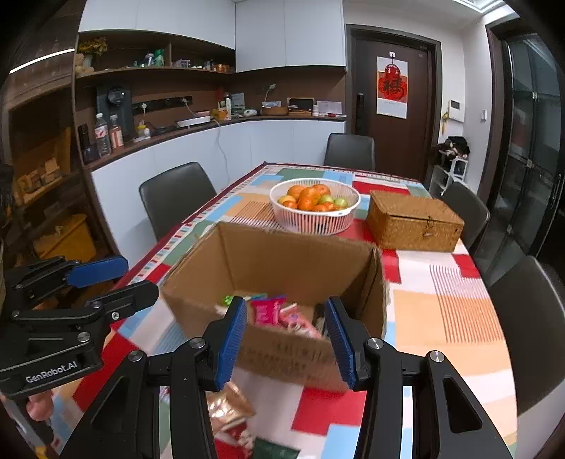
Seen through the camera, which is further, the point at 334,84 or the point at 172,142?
the point at 334,84

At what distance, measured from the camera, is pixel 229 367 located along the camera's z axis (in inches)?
2.97

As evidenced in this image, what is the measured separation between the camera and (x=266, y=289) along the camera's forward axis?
367 mm

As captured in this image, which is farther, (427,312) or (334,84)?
(334,84)

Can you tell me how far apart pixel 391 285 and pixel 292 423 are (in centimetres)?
32.2

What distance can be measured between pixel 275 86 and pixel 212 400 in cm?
239.9

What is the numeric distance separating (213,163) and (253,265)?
4.558 feet

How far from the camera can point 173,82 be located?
1257mm

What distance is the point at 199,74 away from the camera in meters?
1.395

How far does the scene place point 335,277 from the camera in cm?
30.7

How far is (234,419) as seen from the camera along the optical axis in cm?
19.3

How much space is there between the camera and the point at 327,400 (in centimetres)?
23.3

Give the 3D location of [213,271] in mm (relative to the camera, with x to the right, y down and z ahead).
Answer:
(-110, 43, 317)

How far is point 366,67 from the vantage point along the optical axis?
158.2 cm

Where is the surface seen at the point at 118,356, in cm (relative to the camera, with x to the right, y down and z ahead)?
(-29.6, 20.0, 25.9)

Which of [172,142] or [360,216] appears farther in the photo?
[172,142]

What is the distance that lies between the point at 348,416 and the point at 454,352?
21.8cm

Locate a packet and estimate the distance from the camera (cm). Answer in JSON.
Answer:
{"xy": [229, 409], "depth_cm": 19.9}
